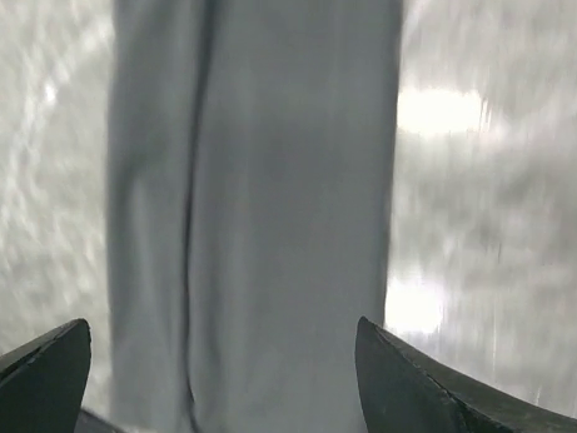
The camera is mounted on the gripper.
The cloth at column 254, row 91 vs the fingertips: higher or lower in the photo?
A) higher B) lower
A) higher
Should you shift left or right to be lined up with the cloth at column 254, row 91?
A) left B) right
B) right
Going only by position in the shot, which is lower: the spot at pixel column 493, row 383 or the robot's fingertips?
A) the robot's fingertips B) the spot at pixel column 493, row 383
B) the spot at pixel column 493, row 383
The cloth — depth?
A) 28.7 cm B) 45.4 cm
A) 28.7 cm
